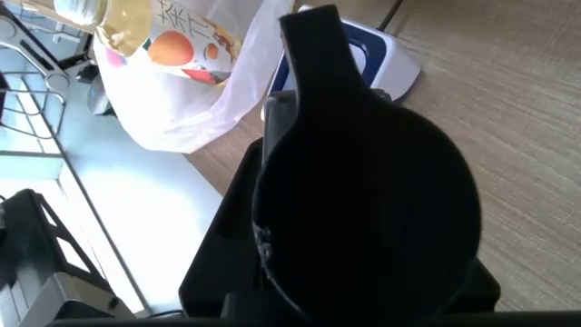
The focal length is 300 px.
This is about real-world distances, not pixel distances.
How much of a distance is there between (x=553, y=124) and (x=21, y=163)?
2.981 metres

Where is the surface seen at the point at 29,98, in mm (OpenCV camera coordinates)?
(-2301, -573, 2604)

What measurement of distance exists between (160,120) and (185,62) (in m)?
0.099

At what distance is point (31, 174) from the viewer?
2.287 metres

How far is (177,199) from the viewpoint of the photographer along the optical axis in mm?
1572

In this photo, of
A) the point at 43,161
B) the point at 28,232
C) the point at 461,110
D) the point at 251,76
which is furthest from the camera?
the point at 43,161

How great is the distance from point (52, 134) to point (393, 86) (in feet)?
10.513

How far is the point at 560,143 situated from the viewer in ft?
0.642

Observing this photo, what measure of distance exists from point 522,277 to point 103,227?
7.512 ft

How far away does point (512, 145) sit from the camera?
0.210m

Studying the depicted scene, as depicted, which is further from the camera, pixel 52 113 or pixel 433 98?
pixel 52 113

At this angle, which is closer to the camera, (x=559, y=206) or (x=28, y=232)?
(x=559, y=206)

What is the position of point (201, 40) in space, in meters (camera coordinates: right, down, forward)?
(-0.090, -0.125, 0.302)

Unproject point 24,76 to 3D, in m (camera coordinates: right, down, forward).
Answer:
(-2.305, -0.754, 2.564)

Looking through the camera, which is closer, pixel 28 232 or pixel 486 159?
pixel 486 159

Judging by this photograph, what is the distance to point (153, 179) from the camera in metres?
1.703

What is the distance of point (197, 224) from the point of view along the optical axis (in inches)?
57.79

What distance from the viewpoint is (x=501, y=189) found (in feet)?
0.694

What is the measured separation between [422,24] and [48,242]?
1.682 feet

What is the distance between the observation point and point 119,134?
1988mm

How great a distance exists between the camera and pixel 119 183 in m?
1.919

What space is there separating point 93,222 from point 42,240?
6.398ft

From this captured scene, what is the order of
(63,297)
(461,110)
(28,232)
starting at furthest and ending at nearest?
(28,232) > (63,297) > (461,110)
